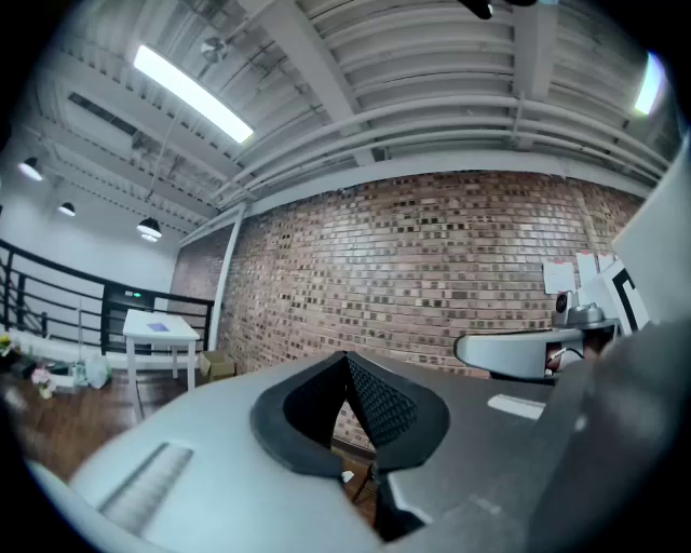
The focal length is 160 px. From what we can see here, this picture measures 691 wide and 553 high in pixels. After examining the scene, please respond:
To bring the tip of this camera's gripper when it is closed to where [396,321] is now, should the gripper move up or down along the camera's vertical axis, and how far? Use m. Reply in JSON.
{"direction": "down", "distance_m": 0.276}

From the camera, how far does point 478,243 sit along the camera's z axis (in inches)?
36.66

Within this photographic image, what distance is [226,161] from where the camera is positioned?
1676 millimetres

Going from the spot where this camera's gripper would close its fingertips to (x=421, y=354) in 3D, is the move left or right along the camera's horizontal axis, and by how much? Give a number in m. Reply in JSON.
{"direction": "right", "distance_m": 0.488}

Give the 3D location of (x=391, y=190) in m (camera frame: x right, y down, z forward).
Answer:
(0.408, -0.747, 1.340)

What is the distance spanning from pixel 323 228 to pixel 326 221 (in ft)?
0.246

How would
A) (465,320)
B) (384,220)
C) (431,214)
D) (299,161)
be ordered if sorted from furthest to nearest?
(299,161) > (384,220) > (431,214) > (465,320)

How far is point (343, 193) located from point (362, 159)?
419 mm

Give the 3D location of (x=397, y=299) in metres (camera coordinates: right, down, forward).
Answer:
(0.366, 0.182, 1.110)

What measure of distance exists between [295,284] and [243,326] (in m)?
1.058

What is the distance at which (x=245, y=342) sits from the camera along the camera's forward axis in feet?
5.896

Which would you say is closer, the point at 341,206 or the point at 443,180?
the point at 443,180

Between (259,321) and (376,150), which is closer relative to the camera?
(376,150)

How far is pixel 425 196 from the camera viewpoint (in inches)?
46.59

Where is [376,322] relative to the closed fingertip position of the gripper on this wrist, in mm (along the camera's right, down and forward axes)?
(212, 298, 1031)

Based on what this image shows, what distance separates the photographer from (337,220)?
154.2cm

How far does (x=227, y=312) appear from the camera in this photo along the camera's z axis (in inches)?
85.55

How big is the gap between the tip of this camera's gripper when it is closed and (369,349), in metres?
1.128

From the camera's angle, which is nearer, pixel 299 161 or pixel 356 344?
pixel 356 344

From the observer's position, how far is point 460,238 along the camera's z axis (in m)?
0.998

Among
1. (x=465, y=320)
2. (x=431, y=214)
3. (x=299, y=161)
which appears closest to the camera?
(x=465, y=320)

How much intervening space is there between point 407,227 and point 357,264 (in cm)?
49.1

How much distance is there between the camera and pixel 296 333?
4.785ft

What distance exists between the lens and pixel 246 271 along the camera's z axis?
2.111 meters

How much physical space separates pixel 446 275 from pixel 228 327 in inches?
110.39

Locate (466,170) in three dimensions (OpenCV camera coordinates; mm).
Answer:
(1046, -898, 1075)

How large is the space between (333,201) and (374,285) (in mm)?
1020
